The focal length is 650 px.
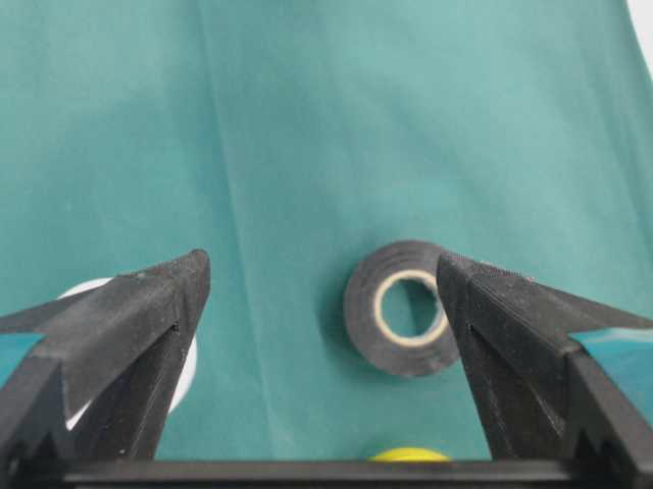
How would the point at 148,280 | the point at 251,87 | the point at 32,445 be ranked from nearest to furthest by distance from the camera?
1. the point at 32,445
2. the point at 148,280
3. the point at 251,87

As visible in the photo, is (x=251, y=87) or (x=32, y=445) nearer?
(x=32, y=445)

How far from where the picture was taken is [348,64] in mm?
345

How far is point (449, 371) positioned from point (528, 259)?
0.071 m

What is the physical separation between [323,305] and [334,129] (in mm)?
92

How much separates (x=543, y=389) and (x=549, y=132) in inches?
10.33

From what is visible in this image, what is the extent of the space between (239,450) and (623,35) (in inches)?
11.85

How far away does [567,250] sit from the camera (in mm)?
339

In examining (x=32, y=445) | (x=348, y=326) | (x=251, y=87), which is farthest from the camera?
(x=251, y=87)

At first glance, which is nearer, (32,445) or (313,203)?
(32,445)

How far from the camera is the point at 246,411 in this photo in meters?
0.327

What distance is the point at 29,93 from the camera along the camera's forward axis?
13.39 inches

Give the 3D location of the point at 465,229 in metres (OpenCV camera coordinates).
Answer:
(0.078, -0.005, 0.338)

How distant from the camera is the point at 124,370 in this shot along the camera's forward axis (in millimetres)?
118

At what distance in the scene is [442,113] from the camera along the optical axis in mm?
344

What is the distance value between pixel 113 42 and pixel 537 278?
0.255m

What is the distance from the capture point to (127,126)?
1.114 ft

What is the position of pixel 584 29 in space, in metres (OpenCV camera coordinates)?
(0.145, -0.115, 0.351)

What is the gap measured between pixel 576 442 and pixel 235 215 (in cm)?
25.5

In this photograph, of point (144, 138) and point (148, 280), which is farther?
point (144, 138)

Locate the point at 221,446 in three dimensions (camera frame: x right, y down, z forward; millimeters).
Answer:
(-48, 104, 325)

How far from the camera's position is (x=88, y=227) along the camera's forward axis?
0.334 meters

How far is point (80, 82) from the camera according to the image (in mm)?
341
